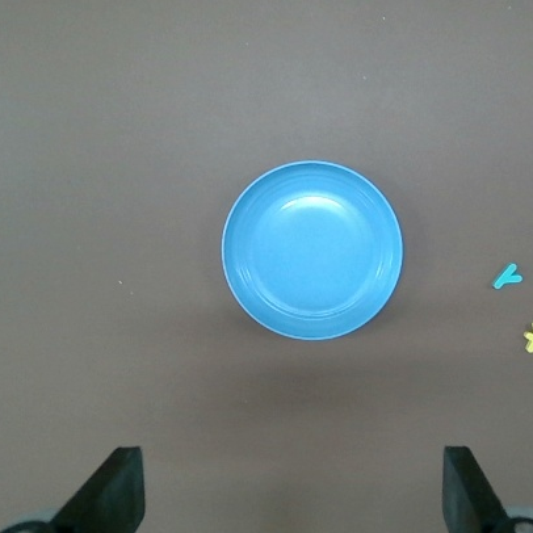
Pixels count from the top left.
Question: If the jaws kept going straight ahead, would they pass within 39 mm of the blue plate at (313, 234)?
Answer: no

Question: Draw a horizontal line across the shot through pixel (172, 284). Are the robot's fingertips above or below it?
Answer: below

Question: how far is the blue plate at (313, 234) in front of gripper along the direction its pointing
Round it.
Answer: 42 cm

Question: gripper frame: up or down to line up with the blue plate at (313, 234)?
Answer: up

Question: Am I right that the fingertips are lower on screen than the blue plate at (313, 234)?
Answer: yes

